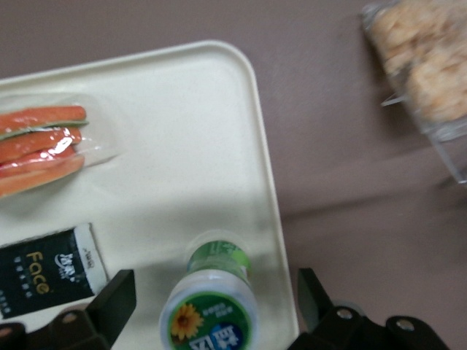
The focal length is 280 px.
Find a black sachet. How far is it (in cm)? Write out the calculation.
Position in the image: (47, 271)
Endpoints: (37, 237), (56, 306)
Apparent size = sqrt((56 - 37)^2 + (306 - 237)^2) = 72 px
Actual size: about 5.3 cm
Distance = focal length * actual size / apparent size = 280 * 5.3 / 72 = 20.6 cm
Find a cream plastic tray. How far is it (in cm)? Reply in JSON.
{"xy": [182, 131], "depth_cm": 22.5}
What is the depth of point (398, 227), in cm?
23.1
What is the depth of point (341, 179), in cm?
22.9
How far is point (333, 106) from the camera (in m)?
0.224
